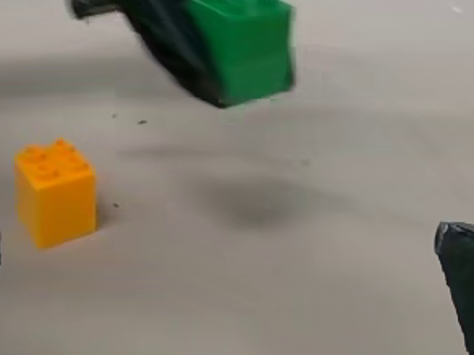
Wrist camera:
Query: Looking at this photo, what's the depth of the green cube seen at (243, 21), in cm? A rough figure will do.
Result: around 26 centimetres
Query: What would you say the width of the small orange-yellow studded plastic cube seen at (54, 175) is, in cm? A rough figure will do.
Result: around 4 centimetres
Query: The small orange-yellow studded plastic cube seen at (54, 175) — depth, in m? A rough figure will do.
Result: around 0.30 metres
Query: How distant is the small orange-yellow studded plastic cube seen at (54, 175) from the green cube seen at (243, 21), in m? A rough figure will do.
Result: around 0.11 metres
